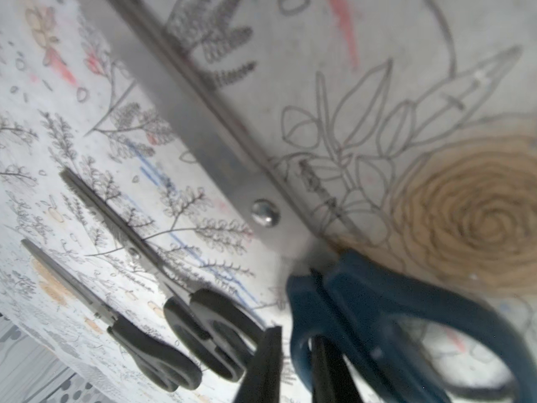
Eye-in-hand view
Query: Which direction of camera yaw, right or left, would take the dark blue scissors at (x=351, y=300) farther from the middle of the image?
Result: left
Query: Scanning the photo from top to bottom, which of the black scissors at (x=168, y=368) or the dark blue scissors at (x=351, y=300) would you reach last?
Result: the black scissors
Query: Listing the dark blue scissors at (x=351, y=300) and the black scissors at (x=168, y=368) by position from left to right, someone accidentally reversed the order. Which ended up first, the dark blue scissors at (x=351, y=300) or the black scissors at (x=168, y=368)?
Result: the dark blue scissors
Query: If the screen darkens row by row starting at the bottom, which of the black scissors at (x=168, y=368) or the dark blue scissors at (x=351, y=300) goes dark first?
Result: the black scissors
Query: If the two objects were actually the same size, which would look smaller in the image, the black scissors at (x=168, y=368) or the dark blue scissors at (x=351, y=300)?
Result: the black scissors
